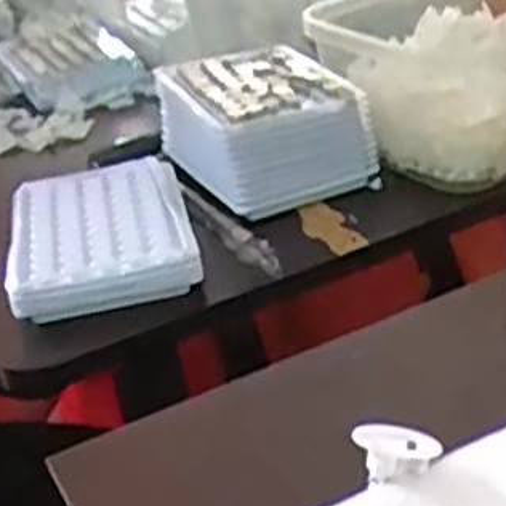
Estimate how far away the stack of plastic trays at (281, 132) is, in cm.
61.7
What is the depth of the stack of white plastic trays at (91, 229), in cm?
54.7
